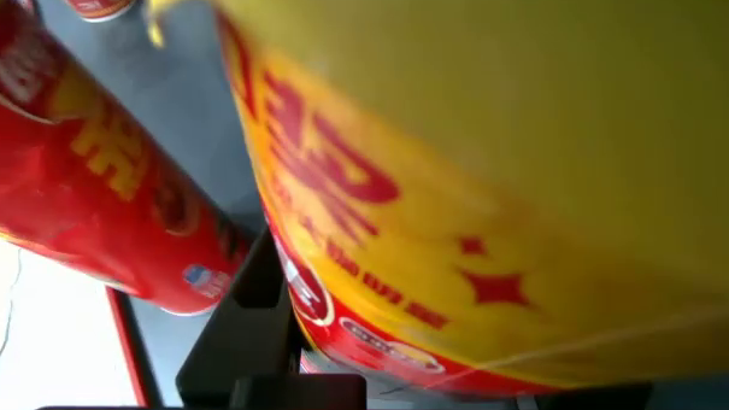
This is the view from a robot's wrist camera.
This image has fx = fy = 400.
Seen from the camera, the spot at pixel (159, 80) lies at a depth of 36 centimeters.
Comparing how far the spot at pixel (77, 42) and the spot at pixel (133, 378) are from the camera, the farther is the spot at pixel (77, 42).
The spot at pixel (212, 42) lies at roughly 38 centimeters from the camera.
